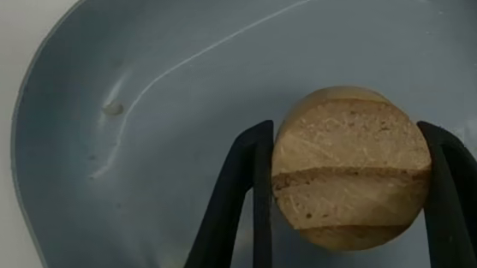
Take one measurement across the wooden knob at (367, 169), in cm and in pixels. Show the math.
Actual size ≈ 3.1 cm
Edges: (271, 169), (431, 169)
Size in the image = 431 - 271 = 160 px
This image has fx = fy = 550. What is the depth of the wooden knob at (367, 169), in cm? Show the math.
Depth = focal length × actual size / size in the image = 550 × 3.1 / 160 = 10.7 cm
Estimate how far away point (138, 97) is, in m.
0.156
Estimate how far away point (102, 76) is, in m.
0.153
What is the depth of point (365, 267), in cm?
15.1
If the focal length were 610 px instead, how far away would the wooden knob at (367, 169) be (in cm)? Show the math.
Depth = focal length × actual size / size in the image = 610 × 3.1 / 160 = 11.8 cm
